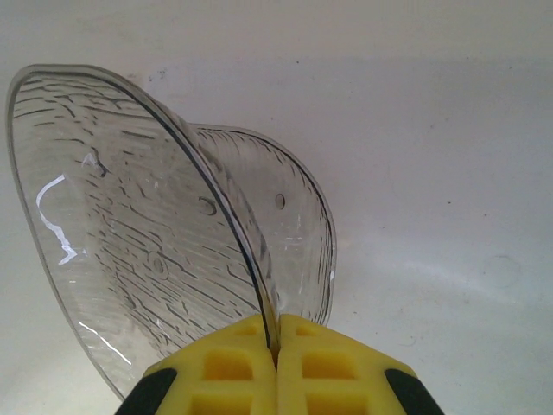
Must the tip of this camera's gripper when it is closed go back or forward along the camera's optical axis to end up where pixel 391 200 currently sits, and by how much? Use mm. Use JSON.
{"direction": "forward", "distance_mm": 75}

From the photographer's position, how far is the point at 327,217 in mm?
183

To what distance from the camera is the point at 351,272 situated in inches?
7.38

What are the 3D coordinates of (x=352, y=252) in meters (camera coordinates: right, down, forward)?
(0.039, 0.026, 0.184)

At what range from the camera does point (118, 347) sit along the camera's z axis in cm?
17.2

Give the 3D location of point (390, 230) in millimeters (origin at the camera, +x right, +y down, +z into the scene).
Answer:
(57, 13, 172)

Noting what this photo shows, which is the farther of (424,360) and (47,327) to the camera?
(47,327)

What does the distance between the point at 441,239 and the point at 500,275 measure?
0.031 meters

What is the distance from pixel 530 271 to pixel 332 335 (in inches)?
4.94

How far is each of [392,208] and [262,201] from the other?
0.070m

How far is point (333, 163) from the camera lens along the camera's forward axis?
0.174 m

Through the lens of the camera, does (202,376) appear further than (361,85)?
No

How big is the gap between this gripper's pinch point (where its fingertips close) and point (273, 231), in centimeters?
10.0

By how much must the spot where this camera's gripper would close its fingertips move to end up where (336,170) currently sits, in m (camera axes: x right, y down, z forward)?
(0.029, -0.053, 0.081)

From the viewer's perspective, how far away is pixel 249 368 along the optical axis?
6.9 centimetres

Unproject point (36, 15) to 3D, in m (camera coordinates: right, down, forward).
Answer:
(-0.171, -0.133, 0.236)

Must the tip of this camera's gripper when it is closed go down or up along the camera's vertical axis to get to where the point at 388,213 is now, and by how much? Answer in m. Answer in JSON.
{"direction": "up", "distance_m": 0.031}

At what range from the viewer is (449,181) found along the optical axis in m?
0.155

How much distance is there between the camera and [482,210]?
0.501 feet

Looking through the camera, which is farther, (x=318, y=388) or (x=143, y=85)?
(x=143, y=85)

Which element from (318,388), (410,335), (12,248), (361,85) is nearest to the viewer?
(318,388)

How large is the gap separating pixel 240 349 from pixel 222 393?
1.4 cm

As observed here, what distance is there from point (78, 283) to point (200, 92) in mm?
122

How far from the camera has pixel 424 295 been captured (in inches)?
6.87

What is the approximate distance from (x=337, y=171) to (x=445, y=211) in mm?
55

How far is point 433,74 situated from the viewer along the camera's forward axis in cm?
14.6

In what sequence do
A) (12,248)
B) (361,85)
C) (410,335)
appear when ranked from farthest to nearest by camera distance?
(12,248), (410,335), (361,85)
